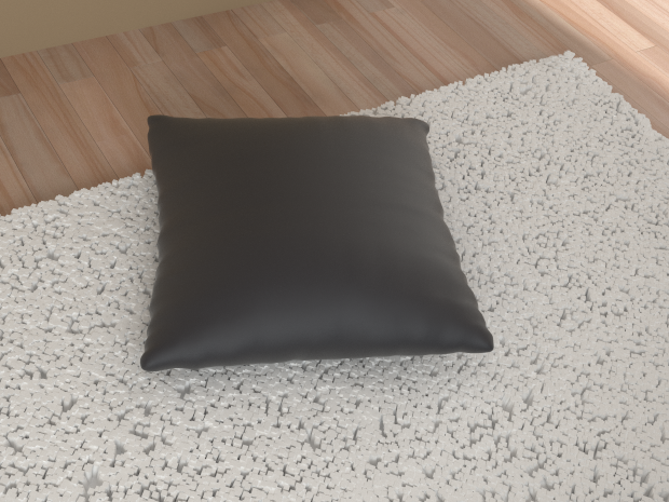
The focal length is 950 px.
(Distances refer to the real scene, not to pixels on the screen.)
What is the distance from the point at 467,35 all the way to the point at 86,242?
4.05 feet

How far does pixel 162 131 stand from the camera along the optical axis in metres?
1.84

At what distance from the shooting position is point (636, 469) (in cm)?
160

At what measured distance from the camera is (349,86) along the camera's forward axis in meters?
2.26

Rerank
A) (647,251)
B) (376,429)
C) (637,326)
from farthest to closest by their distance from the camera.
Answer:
(647,251) → (637,326) → (376,429)

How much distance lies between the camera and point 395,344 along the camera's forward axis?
157 cm

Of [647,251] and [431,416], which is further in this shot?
[647,251]

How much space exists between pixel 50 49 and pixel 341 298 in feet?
3.53

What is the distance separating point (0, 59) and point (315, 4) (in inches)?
32.5

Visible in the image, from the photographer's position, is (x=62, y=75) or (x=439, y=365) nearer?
(x=439, y=365)

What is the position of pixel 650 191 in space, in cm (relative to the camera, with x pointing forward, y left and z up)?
(210, -69, 13)

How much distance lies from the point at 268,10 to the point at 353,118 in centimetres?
71

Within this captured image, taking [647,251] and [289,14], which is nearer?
[647,251]

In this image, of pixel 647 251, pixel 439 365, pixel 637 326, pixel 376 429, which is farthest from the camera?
pixel 647 251

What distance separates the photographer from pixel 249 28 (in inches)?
93.0

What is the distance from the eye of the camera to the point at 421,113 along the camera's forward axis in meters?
2.18

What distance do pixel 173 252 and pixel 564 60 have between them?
1265 millimetres

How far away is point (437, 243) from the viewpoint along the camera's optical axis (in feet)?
5.44

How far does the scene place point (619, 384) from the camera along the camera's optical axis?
172 centimetres

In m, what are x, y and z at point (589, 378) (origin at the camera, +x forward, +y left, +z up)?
(1.71, -0.45, -0.22)

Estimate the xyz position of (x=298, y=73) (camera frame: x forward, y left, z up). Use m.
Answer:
(2.26, 0.09, 0.43)

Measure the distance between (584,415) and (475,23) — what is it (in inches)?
49.5

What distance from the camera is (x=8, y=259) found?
5.54 feet
